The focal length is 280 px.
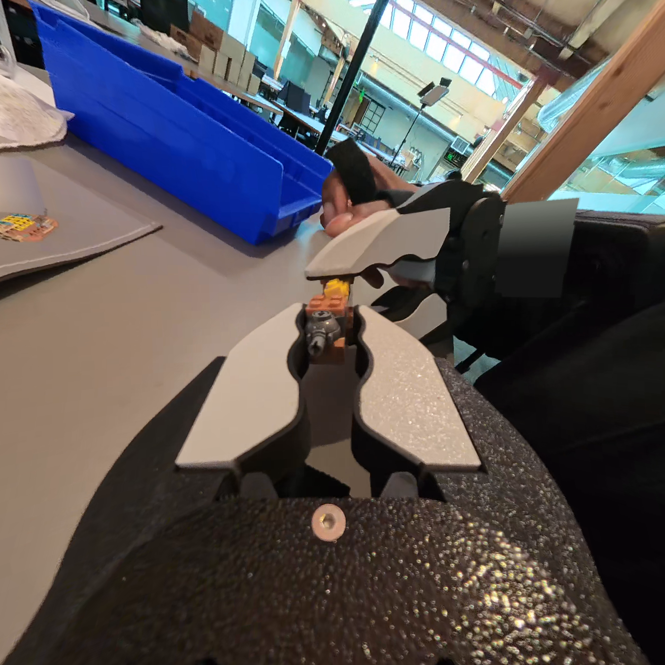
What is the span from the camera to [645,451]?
0.167m

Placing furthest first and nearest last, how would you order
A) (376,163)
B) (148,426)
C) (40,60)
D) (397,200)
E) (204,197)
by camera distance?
(40,60) > (204,197) > (376,163) > (397,200) > (148,426)

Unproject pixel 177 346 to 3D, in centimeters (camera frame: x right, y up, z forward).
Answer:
(-10.8, -1.0, 19.5)

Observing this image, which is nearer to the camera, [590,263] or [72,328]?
[590,263]

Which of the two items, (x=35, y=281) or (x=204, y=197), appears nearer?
(x=35, y=281)

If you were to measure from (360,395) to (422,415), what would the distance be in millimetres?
17

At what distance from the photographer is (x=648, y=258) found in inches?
4.97

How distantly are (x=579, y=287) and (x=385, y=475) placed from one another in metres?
0.162

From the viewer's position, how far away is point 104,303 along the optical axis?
0.625 feet

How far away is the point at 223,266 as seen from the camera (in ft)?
0.944

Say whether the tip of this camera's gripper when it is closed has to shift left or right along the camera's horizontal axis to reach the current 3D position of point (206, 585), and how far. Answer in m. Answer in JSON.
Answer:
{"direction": "left", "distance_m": 0.018}

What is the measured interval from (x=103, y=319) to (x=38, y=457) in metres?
0.090

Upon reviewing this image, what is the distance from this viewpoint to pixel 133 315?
0.195 m

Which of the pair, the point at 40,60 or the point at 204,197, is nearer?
the point at 204,197

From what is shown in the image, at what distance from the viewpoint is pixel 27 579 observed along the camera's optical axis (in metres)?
0.098

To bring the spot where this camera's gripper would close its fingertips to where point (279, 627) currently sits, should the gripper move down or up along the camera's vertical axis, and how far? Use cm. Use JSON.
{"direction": "down", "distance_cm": 5.2}

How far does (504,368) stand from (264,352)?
0.292 metres

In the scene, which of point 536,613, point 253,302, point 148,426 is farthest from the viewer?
point 253,302

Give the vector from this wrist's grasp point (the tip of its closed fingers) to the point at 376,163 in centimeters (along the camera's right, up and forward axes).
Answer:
(3.1, 10.4, 4.8)

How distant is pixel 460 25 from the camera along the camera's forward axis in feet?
13.716

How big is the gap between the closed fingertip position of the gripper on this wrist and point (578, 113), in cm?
178.7

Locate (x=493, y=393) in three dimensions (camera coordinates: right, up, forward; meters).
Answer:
(0.167, -0.063, 0.290)

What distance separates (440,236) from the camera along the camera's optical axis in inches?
6.42

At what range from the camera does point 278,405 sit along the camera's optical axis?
0.075 meters

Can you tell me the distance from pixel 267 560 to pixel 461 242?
18.1 centimetres

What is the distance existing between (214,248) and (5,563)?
26.9 cm

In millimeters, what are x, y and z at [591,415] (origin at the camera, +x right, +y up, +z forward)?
(187, -60, 201)
